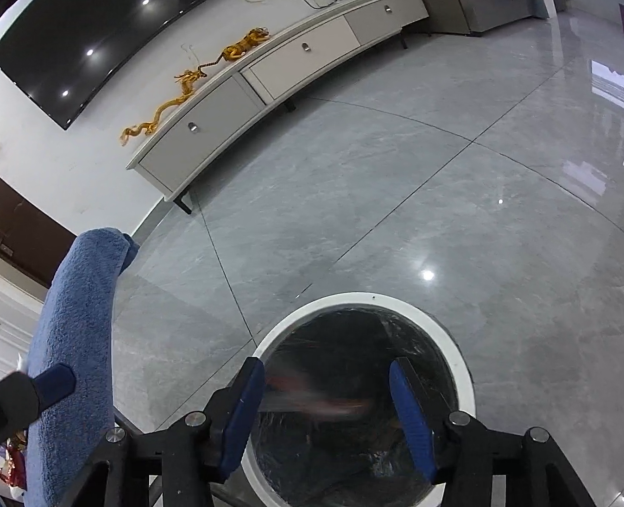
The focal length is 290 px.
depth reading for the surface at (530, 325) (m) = 0.375
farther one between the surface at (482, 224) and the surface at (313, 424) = surface at (482, 224)
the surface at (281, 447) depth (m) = 0.283
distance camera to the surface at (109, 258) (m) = 0.348
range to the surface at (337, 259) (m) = 0.676
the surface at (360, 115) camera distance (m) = 1.024
